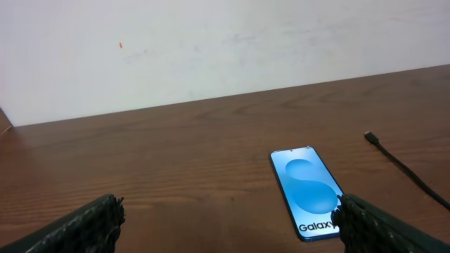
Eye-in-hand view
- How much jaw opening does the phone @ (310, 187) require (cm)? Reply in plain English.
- The phone @ (310, 187) is approximately 7.6 centimetres in width.
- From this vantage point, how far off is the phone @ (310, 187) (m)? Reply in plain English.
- Along the camera's viewing axis, the phone @ (310, 187) is 0.310 metres out.
